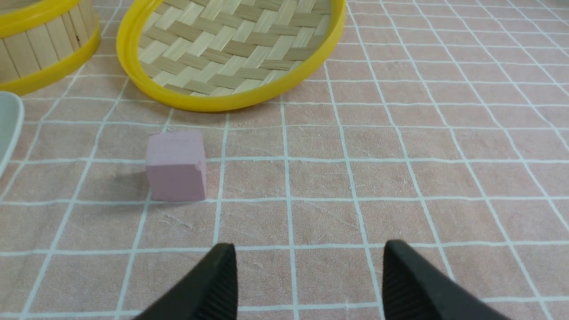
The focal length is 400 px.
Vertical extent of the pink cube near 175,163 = 35 mm
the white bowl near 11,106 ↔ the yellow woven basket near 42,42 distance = 78 mm
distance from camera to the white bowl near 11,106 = 307 mm
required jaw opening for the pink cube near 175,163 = 37 mm
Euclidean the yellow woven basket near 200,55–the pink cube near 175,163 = 182 mm
